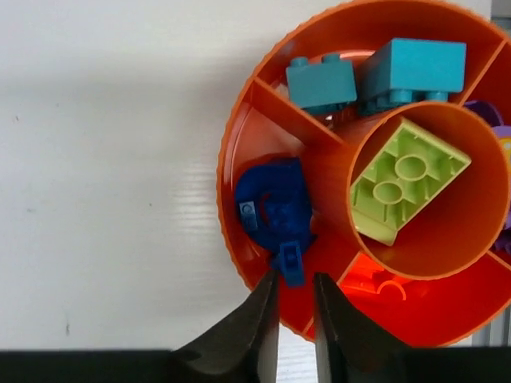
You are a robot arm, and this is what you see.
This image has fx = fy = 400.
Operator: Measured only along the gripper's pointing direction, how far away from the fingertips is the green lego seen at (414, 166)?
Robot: Roughly 3.9 cm
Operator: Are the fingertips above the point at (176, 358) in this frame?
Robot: Yes
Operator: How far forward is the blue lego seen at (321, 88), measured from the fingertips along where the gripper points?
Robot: Roughly 8.2 cm
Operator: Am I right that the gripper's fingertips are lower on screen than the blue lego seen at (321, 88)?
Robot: Yes
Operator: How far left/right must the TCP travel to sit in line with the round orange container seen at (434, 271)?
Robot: Right 5.1 cm
